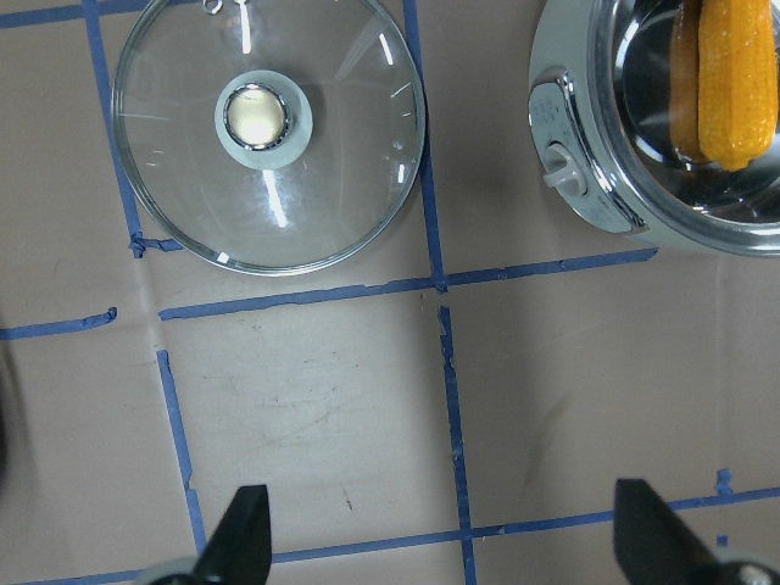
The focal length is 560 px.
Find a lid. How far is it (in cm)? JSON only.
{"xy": [183, 183], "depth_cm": 44.5}
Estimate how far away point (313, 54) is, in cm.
42.9
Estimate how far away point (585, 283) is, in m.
0.472
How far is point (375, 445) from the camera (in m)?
0.495
